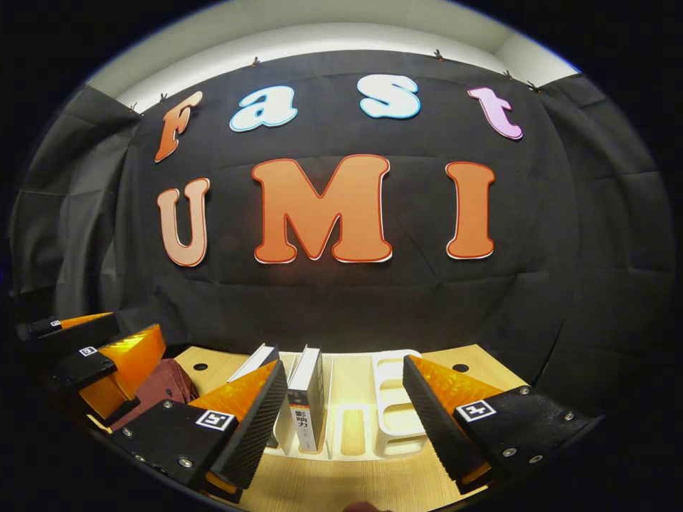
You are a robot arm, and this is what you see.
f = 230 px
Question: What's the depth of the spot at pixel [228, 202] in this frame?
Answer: Somewhere near 58.3 cm.

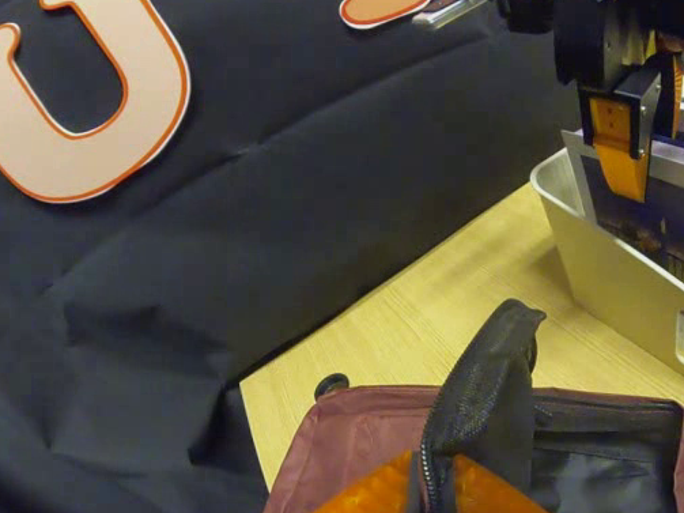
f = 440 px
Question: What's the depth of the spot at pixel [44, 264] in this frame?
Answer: Somewhere near 47.2 cm.

